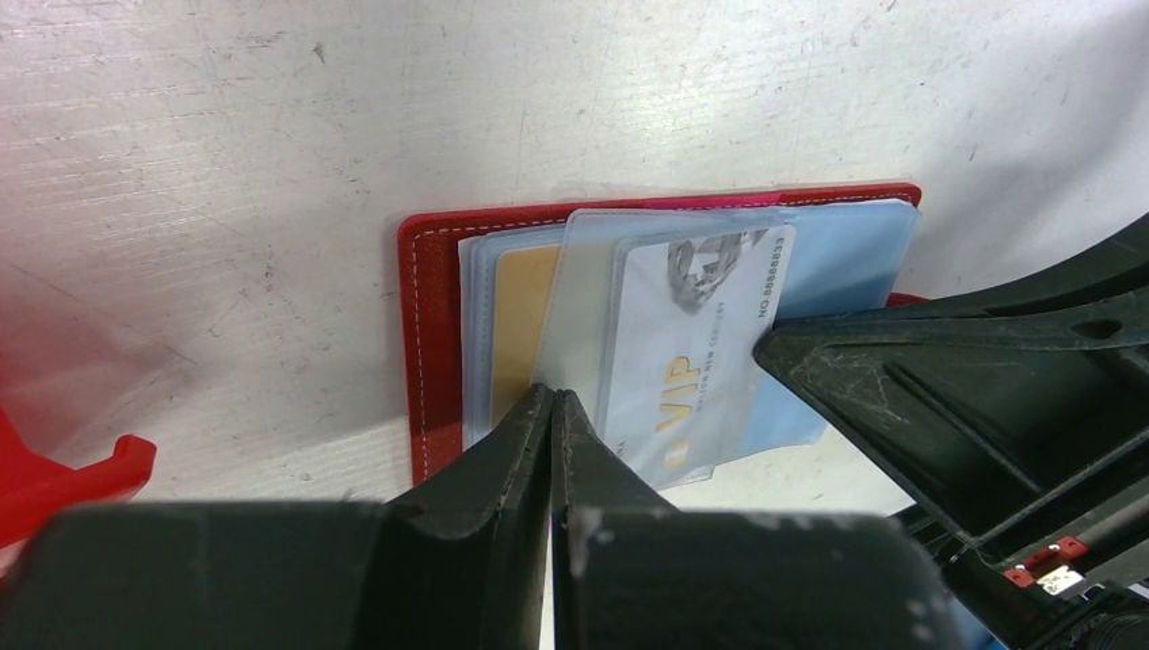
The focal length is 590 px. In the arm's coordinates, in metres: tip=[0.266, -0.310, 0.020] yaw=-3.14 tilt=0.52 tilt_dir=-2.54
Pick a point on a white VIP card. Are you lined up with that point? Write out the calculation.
White VIP card: at (699, 290)
Going straight down, the gripper lands at: (533, 371)
Error right in the picture ≈ 0.045 m
Error up in the picture ≈ 0.019 m
Picture right, in the arm's axes = (cos(yaw), sin(yaw)) = (cos(-3.14), sin(-3.14)) = (-1.000, -0.002)
Picture up, in the arm's axes = (-sin(yaw), cos(yaw)) = (0.002, -1.000)
Move = error right * picture right + error up * picture up = 0.045 * (-1.000, -0.002) + 0.019 * (0.002, -1.000) = (-0.045, -0.019) m
New position = tip + move = (0.266, -0.310) + (-0.045, -0.019) = (0.221, -0.329) m
Length of the move = sqrt((-0.045)^2 + (-0.019)^2) = 0.049 m
Lined up (within 0.02 m)? 0.049 >= 0.02, so no
